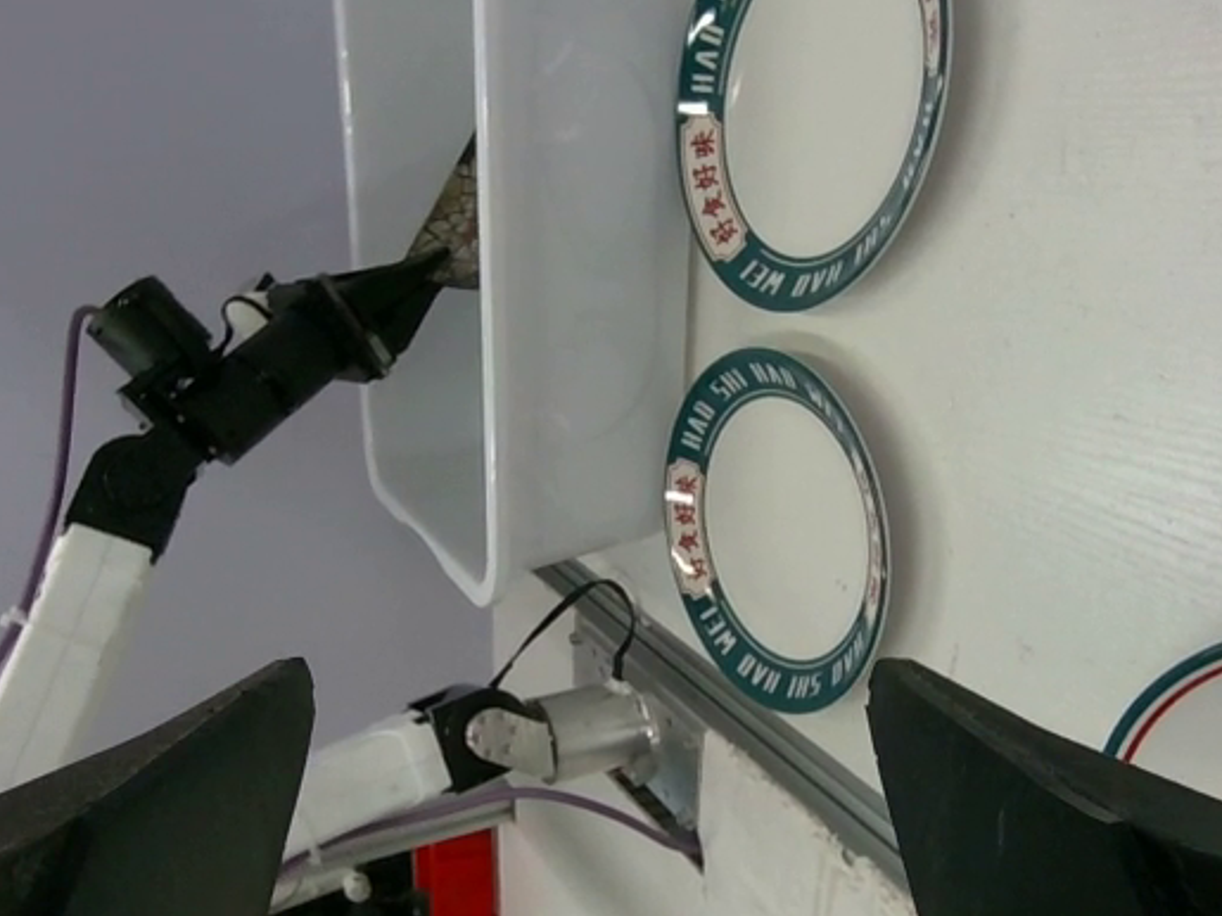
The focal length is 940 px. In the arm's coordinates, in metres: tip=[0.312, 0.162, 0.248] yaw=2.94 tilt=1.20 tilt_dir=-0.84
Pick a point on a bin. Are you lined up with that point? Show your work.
Bin: at (539, 269)
Spot straight below the gripper: right of the picture
Offset right in the picture ≈ -0.353 m
Offset up in the picture ≈ 0.074 m
Picture right, in the arm's axes = (cos(yaw), sin(yaw)) = (cos(2.94), sin(2.94)) = (-0.980, 0.200)
Picture up, in the arm's axes = (-sin(yaw), cos(yaw)) = (-0.200, -0.980)
Move = offset right * picture right + offset up * picture up = -0.353 * (-0.980, 0.200) + 0.074 * (-0.200, -0.980) = (0.331, -0.143) m
New position = tip + move = (0.312, 0.162) + (0.331, -0.143) = (0.643, 0.019) m
Distance to move = sqrt(0.331^2 + (-0.143)^2) = 0.361 m
Lined up (within 0.02 m)? 0.361 >= 0.02, so no
